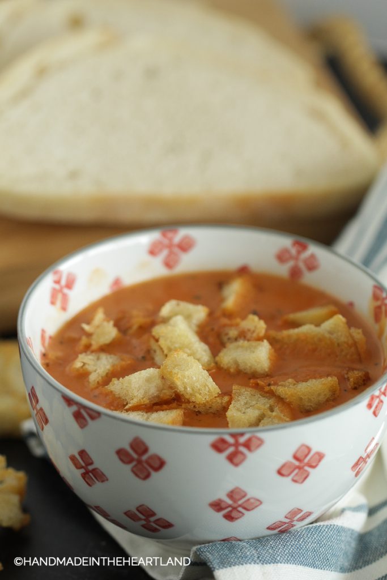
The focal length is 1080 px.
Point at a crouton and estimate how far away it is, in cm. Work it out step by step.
Position in the image: (317, 340)
Edges: (267, 338), (356, 343)
Span in pixels = sqrt((356 - 267)^2 + (343 - 338)^2) = 89 px
True span: about 3.0 cm
Distance = focal length * true span / span in pixels = 1080 * 3.0 / 89 = 36.4 cm
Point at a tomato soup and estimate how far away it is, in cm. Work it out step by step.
Position in the image: (221, 347)
Edges: (47, 349), (381, 352)
Span in pixels = sqrt((381 - 47)^2 + (352 - 349)^2) = 334 px
True span: about 11.5 cm
Distance = focal length * true span / span in pixels = 1080 * 11.5 / 334 = 37.2 cm
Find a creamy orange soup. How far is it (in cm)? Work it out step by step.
Position in the image: (209, 294)
Edges: (51, 338), (377, 338)
Span in pixels = 377 - 51 = 326 px
True span: about 11.6 cm
Distance = focal length * true span / span in pixels = 1080 * 11.6 / 326 = 38.4 cm
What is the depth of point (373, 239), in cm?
46.4
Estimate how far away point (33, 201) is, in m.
0.496
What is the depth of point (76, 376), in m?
0.360
